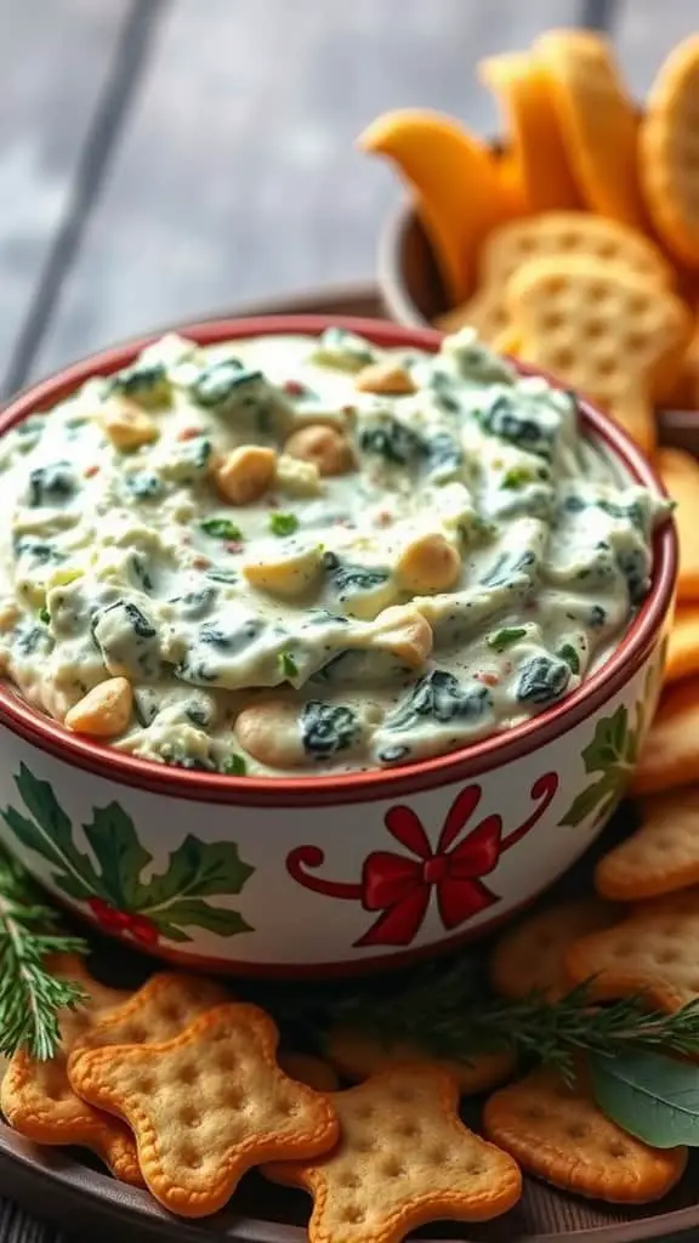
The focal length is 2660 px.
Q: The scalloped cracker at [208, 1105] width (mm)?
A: Approximately 45mm.
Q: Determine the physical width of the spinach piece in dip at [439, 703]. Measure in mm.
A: Approximately 12mm.
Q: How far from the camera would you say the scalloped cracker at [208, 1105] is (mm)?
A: Approximately 571mm.
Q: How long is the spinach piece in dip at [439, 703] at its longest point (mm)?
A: Approximately 22mm.
